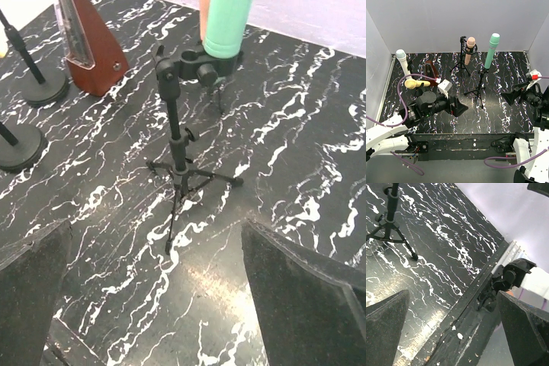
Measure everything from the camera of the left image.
Ignoring sideways offset, the tripod stand near (180, 177) is ahead of the fingertips along the approach axis by 8 in.
The tripod stand near (180, 177) lies to the gripper's right.
